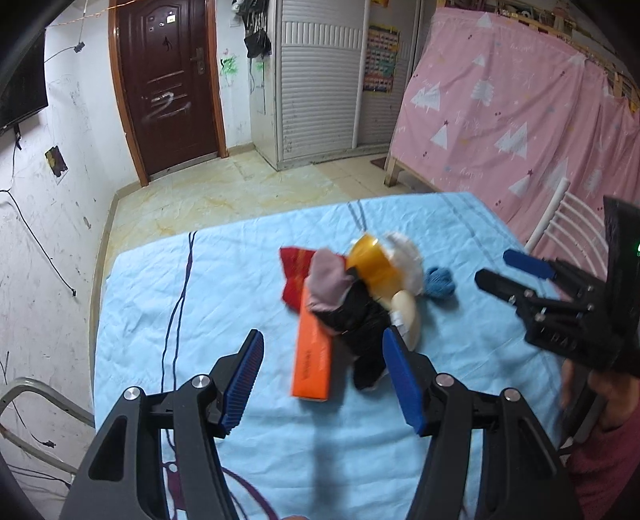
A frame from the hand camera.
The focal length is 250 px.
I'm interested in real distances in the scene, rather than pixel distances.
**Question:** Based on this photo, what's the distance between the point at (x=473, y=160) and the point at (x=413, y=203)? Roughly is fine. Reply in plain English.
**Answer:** The point at (x=473, y=160) and the point at (x=413, y=203) are 121cm apart.

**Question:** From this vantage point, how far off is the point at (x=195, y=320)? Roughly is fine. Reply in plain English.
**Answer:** The point at (x=195, y=320) has a depth from the camera of 20cm.

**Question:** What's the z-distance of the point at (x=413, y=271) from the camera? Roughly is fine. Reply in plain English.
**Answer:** Measured from the camera, the point at (x=413, y=271) is 18cm away.

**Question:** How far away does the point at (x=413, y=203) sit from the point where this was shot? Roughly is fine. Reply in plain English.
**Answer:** From where the picture was taken, the point at (x=413, y=203) is about 33cm away.

